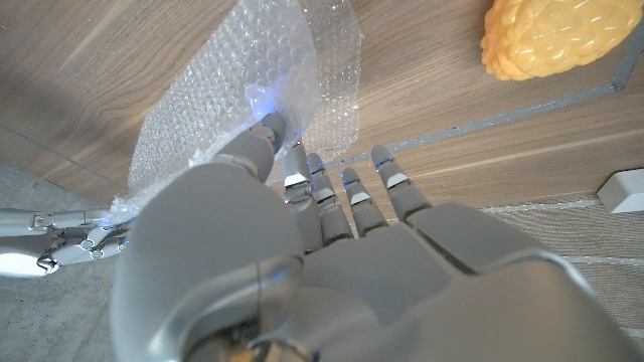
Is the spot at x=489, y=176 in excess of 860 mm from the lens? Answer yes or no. no
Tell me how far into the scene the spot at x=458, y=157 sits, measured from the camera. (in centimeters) 41.9 cm from the camera.
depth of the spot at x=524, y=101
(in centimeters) It's 31.7 cm away.
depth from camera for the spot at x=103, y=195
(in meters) About 0.723 m.
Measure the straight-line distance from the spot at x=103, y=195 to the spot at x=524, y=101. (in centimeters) Straight line: 107.5 cm.
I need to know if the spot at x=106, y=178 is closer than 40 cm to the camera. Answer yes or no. no
